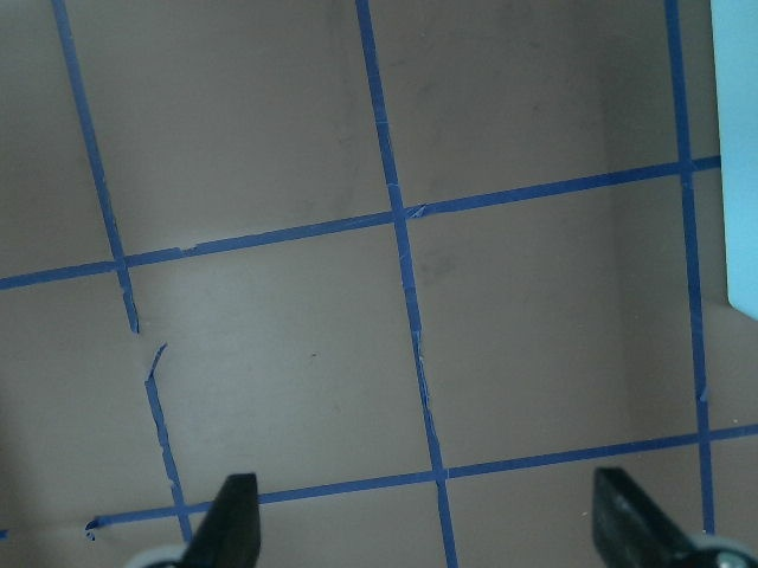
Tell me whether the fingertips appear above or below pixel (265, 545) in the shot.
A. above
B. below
A.
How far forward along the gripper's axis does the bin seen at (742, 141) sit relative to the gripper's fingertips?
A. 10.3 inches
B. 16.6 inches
A.
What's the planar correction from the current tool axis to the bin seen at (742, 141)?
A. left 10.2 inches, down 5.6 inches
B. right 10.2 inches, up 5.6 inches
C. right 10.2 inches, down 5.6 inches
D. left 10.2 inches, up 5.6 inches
B.
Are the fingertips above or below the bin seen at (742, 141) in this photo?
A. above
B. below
B.
